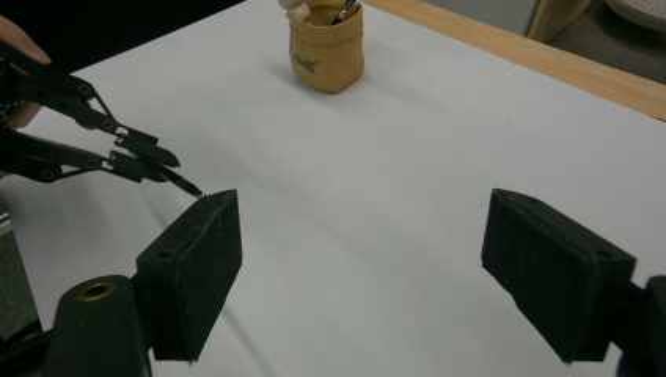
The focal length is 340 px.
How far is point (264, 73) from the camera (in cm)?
41.4
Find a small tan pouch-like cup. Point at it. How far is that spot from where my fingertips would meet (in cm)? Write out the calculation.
Where the fingertips would meet: at (359, 208), depth ≈ 11.2 cm
Small tan pouch-like cup: at (324, 44), depth ≈ 33.3 cm
Forward = object depth − fingertip depth = 33.3 − 11.2 = 22.1 cm
Right of the fingertips ≈ -1.6 cm
Down from the fingertips ≈ -14.7 cm
Total distance = √(forward² + right² + down²) = √(22.1² + (-1.6)² + (-14.7)²) = 26.6 cm
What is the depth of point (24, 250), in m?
0.279
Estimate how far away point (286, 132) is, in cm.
34.4
